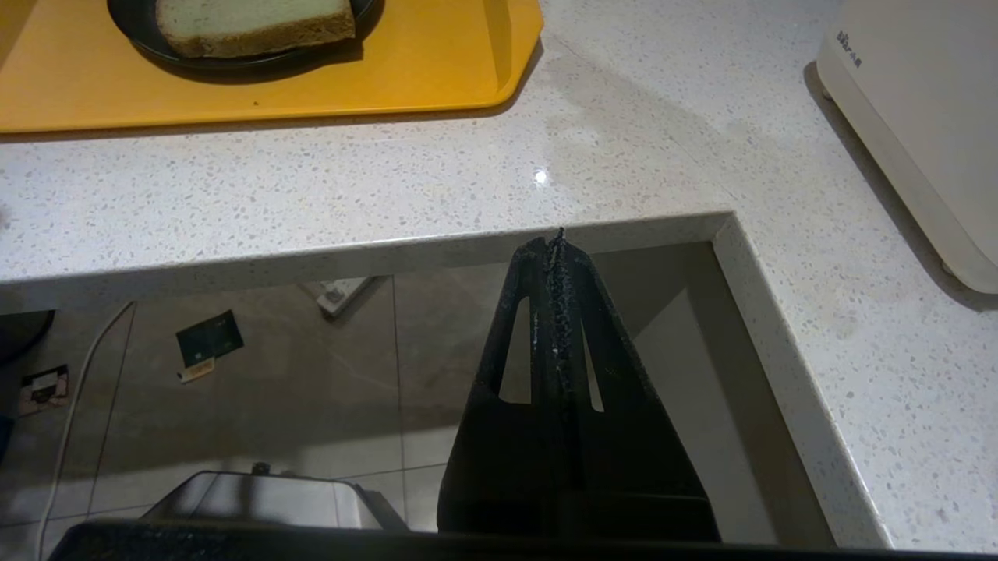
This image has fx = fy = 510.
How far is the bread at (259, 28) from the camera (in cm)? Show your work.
True size ≈ 12.9 cm
Opposite edges: (159, 28), (354, 28)
Size in the image = 354 - 159 = 195 px
Distance = focal length × true size / size in the image = 510 × 12.9 / 195 = 33.7 cm
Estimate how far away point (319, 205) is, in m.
0.315
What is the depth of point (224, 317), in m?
1.110
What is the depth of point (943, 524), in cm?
25.6
